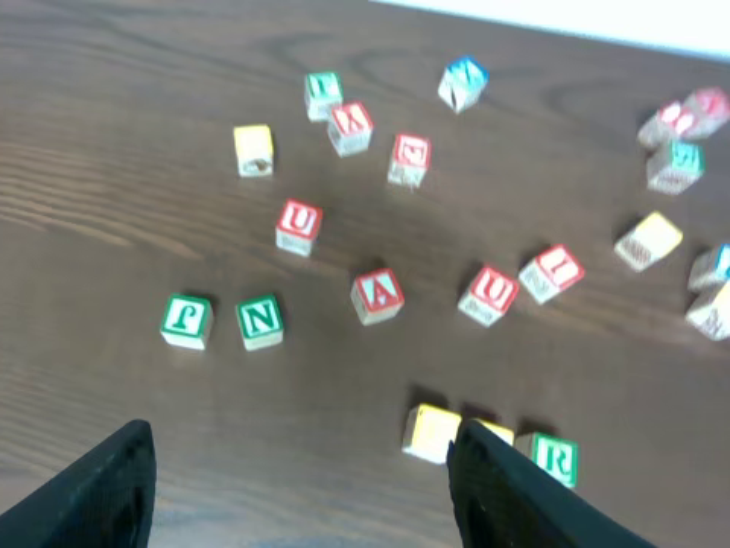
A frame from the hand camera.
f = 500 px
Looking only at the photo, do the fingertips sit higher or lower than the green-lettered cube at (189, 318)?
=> The fingertips are lower in the photo.
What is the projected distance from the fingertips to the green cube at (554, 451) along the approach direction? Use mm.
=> About 174 mm along the axis.
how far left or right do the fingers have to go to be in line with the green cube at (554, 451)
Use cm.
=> 17.2 cm right, more or less.
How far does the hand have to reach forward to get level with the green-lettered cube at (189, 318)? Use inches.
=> About 9.2 in.
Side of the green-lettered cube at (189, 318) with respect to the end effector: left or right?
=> I'd say left.
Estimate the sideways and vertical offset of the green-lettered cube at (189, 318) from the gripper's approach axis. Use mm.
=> Go 78 mm left and 113 mm down.
